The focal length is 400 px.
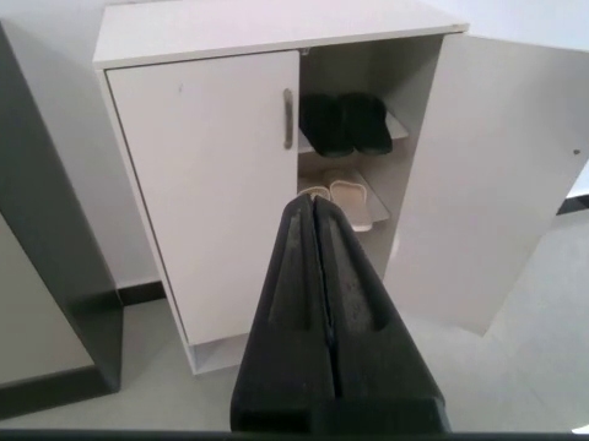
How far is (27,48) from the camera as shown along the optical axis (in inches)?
27.04

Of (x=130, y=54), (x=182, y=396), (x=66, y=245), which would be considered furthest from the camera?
(x=182, y=396)

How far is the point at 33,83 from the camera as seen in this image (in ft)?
2.37

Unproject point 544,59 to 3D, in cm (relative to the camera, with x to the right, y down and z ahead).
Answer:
(32.9, -21.4, 55.6)

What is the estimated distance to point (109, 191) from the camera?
2.945ft

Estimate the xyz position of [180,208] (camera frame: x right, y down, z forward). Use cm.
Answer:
(-18.1, -1.9, 64.1)

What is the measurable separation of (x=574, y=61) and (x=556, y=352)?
833 mm

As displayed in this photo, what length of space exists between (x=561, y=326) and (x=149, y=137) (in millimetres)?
1162

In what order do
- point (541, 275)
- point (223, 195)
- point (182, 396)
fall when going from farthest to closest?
1. point (541, 275)
2. point (182, 396)
3. point (223, 195)

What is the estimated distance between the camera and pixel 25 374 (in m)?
0.80

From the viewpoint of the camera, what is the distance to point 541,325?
113.1 centimetres

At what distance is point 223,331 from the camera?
88.8 cm

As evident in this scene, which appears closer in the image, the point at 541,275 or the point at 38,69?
the point at 38,69

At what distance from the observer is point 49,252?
0.68 m

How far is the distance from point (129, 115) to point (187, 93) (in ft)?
0.26

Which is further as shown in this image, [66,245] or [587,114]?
[66,245]

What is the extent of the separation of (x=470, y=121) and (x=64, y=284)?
0.75m

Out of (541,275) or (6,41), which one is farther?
(541,275)

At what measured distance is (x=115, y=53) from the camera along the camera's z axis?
490 millimetres

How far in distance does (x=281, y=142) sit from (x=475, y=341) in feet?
2.65

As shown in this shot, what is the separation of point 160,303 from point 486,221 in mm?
849

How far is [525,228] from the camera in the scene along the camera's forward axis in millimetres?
720

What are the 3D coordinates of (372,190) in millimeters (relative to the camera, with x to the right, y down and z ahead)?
(176, -69, 948)
